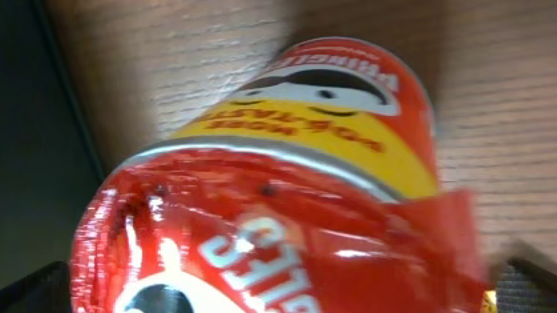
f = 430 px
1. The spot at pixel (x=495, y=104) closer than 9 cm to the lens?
No.
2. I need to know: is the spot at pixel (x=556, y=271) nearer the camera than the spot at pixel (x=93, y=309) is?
No.
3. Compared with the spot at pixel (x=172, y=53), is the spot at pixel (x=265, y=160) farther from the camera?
No.
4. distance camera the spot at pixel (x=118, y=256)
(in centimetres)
Roughly 7.3 cm.
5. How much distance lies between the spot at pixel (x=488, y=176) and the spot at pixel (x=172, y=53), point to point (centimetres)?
Roughly 12.4 cm.
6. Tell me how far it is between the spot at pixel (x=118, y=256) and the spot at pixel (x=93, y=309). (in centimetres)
Roughly 1.3 cm.
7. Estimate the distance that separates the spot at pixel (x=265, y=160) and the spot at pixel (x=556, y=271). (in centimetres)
Roughly 14.3 cm.
